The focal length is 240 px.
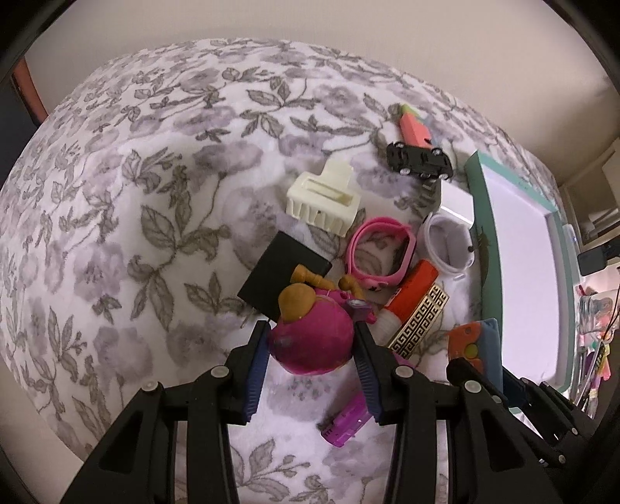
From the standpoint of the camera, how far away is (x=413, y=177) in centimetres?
22.0

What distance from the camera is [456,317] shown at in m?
0.182

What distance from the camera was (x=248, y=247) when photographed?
17.7cm

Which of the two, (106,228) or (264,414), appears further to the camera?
(106,228)

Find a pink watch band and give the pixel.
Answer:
(382,252)

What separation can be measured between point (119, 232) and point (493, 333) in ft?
1.009

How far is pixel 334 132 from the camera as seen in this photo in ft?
0.736

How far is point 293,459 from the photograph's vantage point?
13.4 cm

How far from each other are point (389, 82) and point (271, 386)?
42.5 cm

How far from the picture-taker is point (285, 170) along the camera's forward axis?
0.661 feet

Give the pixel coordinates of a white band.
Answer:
(450,244)

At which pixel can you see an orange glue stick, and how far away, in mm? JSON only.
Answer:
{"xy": [411, 291], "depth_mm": 159}

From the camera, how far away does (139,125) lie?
8.01 inches

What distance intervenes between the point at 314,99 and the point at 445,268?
24.1 cm

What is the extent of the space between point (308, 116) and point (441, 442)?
14.04 inches

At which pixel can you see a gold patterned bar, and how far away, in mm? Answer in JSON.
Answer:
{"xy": [421, 324], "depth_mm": 161}

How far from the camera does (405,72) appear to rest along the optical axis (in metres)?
0.306

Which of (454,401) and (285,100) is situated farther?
(285,100)

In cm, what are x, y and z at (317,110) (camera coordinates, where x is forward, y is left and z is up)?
(23.3, -1.0, 18.0)

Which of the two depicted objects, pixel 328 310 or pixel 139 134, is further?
pixel 139 134

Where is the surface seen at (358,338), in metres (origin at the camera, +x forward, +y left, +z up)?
(0.103, -0.022, -0.032)

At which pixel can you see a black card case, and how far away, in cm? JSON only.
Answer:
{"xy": [285, 277], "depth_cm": 14.6}

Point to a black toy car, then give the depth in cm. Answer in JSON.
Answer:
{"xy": [421, 159], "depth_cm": 20.1}
